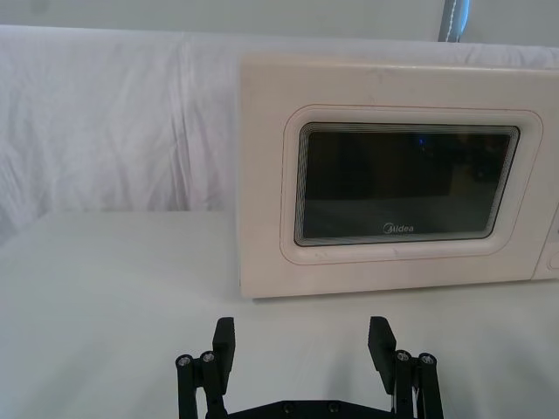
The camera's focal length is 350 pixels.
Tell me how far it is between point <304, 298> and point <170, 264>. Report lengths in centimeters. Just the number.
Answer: 18.8
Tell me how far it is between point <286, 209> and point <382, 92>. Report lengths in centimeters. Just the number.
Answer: 13.3
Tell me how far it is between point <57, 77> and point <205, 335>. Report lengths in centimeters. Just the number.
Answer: 53.3
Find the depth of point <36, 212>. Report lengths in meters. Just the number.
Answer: 0.663
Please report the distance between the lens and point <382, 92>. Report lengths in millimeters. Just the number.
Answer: 299
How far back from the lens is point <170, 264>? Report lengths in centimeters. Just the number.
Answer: 46.0
